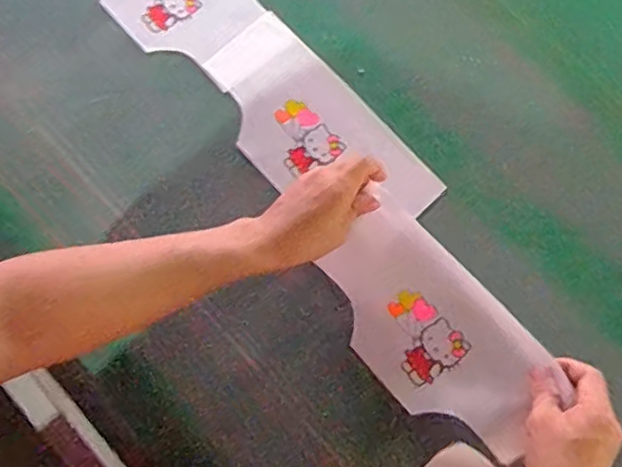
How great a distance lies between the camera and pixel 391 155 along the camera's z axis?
2.122 ft

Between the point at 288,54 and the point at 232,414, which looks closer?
the point at 232,414

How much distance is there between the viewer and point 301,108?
66.4cm

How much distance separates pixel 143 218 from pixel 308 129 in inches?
7.90

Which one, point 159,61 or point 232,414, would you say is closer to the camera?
point 232,414

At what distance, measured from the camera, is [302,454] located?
58.6 cm

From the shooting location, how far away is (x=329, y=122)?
2.170 ft

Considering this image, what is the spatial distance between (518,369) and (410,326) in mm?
105

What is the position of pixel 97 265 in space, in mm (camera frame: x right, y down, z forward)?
(-167, 25, 477)

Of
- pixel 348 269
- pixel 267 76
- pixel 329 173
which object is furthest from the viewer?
pixel 267 76

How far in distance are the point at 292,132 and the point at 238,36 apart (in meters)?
0.135

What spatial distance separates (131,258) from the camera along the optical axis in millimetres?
494

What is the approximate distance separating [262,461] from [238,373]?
8.5 centimetres

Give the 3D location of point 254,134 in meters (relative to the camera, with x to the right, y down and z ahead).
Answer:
(-0.062, -0.108, 0.657)

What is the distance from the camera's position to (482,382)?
0.570 m

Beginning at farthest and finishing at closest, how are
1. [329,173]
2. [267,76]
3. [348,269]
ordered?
1. [267,76]
2. [348,269]
3. [329,173]

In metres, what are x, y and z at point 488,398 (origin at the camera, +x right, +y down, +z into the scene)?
(0.165, 0.152, 0.566)

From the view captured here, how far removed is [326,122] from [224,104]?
0.116 m

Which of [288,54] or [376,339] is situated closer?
[376,339]

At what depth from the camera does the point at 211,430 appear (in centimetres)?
58.3

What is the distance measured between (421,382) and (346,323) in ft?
0.294

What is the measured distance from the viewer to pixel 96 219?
0.642 m

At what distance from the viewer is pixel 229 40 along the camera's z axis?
686mm
